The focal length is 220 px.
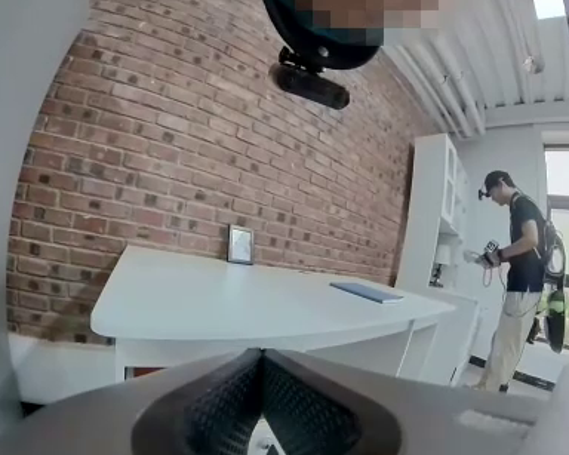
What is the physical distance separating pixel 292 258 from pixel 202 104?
0.763 metres

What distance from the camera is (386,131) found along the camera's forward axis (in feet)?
4.891

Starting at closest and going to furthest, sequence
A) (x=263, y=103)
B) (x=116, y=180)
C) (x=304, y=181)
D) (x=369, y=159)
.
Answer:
(x=116, y=180) < (x=263, y=103) < (x=304, y=181) < (x=369, y=159)

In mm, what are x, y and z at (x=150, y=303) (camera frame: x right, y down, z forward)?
(-178, 101, 258)

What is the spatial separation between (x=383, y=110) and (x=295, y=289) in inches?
58.82

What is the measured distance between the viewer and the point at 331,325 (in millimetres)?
351

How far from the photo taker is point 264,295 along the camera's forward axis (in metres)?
0.457

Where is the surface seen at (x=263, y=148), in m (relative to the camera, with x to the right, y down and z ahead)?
(-0.087, -0.333, 0.922)

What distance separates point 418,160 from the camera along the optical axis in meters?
1.616

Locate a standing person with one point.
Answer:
[517,271]

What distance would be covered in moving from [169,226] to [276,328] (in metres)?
0.595

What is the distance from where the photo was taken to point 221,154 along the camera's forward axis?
81.8cm

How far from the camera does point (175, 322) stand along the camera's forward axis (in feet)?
0.748

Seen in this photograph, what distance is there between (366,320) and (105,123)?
0.920 m

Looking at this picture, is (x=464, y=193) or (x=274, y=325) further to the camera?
(x=464, y=193)

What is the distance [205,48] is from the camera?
0.735 meters

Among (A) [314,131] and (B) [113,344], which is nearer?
(B) [113,344]

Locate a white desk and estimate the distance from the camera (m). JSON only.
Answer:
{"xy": [227, 301], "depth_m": 0.358}

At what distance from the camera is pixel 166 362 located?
0.839ft
